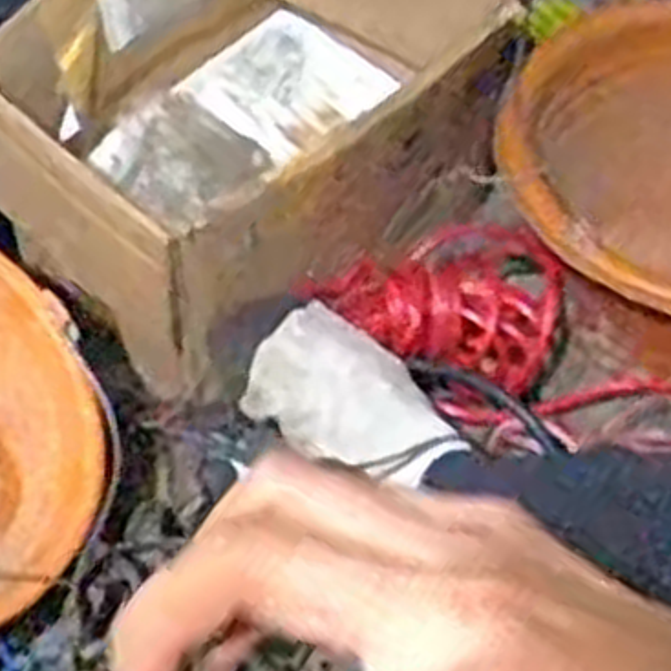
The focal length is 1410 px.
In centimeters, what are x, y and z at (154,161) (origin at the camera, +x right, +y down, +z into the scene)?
(-12.3, -11.8, 94.8)

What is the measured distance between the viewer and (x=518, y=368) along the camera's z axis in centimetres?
88.8

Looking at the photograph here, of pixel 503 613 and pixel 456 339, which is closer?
pixel 503 613

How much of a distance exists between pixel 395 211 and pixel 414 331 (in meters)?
0.08

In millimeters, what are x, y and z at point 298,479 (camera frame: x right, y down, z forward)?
(-8, 30, 291)

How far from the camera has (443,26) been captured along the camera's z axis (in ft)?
3.12

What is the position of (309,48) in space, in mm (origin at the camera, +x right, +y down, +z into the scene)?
(-18, -203, 998)

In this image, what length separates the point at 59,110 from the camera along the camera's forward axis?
0.89 meters

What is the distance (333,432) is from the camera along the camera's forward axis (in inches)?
30.83

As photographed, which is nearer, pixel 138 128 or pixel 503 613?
pixel 503 613

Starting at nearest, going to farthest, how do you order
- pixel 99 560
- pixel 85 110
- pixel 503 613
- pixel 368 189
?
pixel 503 613 < pixel 99 560 < pixel 368 189 < pixel 85 110

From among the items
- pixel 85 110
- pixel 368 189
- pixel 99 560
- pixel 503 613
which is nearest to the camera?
pixel 503 613

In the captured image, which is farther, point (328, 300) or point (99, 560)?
point (328, 300)

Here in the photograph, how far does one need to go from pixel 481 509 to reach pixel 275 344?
0.48 meters

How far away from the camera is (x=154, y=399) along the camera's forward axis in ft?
2.98

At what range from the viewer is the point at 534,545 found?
1.001ft

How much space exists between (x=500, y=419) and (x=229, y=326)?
18.1 cm

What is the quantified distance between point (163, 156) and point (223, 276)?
183 mm

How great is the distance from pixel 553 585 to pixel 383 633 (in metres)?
0.04

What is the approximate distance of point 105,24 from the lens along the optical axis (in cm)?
90.0

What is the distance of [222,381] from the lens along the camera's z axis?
2.756ft

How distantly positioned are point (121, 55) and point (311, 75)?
14.4 cm

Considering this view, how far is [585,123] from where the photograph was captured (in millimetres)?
996
